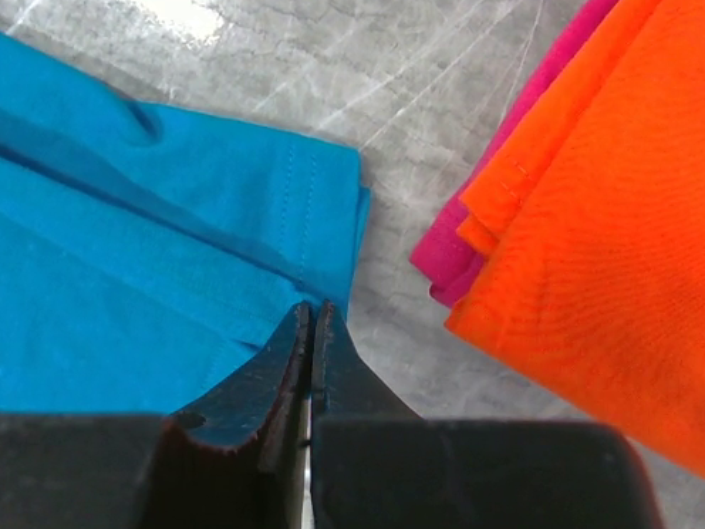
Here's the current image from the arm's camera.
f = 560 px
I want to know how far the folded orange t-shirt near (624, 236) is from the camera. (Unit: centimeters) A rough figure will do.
14 cm
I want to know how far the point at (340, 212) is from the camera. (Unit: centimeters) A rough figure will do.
17 cm
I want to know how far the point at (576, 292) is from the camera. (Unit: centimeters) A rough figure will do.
15 cm
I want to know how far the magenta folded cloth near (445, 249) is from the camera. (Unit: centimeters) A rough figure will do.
17 cm
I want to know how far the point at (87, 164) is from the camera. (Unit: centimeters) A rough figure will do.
17 cm
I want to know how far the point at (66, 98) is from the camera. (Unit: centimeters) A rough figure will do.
16 cm
